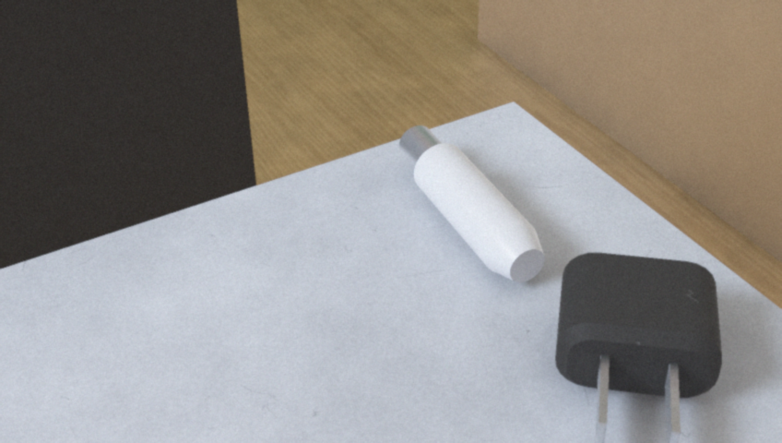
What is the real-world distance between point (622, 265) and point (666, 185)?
1308 millimetres

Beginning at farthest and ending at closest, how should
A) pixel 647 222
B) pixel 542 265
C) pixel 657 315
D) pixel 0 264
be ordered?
pixel 0 264 → pixel 647 222 → pixel 542 265 → pixel 657 315

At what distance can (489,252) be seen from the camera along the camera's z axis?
23.9 cm

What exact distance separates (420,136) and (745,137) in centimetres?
114.7

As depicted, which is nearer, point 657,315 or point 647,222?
point 657,315

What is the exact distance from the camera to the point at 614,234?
0.257 metres

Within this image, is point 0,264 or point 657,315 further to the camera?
point 0,264

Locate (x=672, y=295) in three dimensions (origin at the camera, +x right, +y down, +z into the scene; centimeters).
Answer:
(5.5, 1.4, 21.3)

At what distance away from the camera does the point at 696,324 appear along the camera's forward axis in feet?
0.679

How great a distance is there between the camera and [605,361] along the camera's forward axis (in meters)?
0.207

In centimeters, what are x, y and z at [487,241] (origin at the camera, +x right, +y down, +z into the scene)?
(2.1, 0.4, 23.9)

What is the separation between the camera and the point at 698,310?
210mm

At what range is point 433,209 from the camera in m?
0.266

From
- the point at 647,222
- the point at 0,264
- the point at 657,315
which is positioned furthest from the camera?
the point at 0,264

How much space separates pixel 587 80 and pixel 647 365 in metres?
1.411

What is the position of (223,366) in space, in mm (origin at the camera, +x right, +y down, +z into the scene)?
(-34, 30, 224)

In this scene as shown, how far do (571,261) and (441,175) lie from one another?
4.4 centimetres

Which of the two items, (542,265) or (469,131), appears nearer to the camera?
(542,265)

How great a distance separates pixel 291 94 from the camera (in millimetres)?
1689

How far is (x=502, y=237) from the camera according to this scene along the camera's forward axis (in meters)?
0.237

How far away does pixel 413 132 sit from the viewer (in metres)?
0.272

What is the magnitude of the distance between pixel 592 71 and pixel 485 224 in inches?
53.81

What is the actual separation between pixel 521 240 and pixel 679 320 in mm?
42
